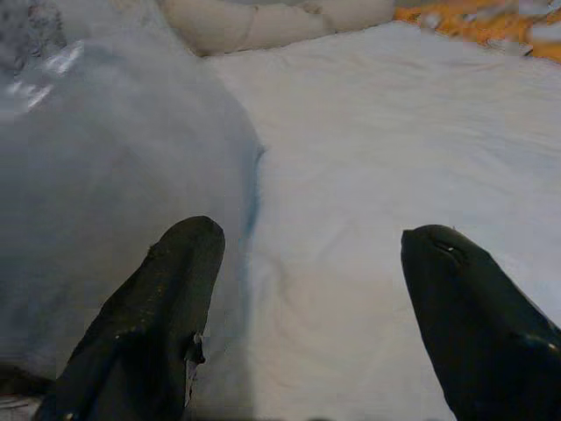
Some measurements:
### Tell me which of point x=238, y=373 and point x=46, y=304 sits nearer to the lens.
Closer: point x=46, y=304

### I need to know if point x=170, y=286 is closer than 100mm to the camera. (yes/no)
yes

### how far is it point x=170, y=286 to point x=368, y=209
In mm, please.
That's roughly 370mm.

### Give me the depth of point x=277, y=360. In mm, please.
That's 283mm.

